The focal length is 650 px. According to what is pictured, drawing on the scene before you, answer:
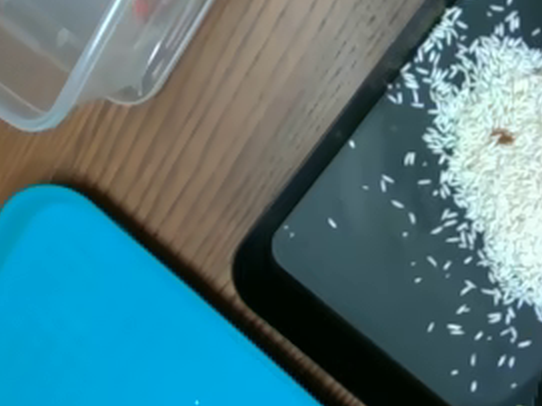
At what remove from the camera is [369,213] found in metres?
0.355

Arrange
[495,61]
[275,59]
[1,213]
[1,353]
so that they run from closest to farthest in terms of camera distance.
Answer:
1. [495,61]
2. [275,59]
3. [1,213]
4. [1,353]

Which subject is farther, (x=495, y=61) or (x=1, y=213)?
(x=1, y=213)

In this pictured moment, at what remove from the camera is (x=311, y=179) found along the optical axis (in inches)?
14.08

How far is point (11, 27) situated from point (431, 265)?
281 mm

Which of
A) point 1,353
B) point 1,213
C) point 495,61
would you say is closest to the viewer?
point 495,61

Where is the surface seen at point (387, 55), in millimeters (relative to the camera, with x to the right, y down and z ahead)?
(59, -76, 329)

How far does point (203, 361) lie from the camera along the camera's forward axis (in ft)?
1.329

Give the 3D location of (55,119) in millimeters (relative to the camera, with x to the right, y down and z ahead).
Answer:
(-94, -36, 274)

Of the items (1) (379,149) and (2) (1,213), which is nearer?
(1) (379,149)

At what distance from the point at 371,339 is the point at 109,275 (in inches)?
6.44

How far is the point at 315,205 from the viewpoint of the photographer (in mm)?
362

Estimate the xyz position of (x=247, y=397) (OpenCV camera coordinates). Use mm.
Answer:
(-15, 116, 403)

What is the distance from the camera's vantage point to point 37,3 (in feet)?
1.215

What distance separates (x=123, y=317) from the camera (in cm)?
41.4

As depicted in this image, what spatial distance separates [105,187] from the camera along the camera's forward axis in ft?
1.300

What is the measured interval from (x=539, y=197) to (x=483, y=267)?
0.046 m

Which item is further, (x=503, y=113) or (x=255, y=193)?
(x=255, y=193)

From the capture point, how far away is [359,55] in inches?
13.21

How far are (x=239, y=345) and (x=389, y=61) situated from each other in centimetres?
18.6

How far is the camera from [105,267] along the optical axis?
0.408 m

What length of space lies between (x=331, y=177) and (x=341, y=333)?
0.296ft

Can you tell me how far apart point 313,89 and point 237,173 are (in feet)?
0.214
